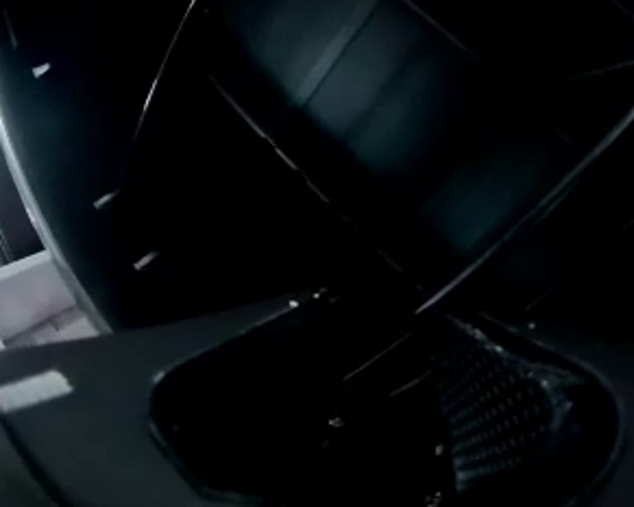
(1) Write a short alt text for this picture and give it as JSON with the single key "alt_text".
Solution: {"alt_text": "Very dim close-up of dark, glossy surfaces with thin bright edges and a patch of dotted texture at the lower right"}
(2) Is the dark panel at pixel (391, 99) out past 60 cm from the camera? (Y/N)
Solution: N
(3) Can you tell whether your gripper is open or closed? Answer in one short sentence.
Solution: No, it's too dark to make out whether my gripper is open or closed.
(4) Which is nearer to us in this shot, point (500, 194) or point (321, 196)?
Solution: point (500, 194)
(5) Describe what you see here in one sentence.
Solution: The view is mostly black, with shadowy dark surfaces crossed by thin shiny edges, a dark rounded opening near the bottom, and a small pale area at the left edge.
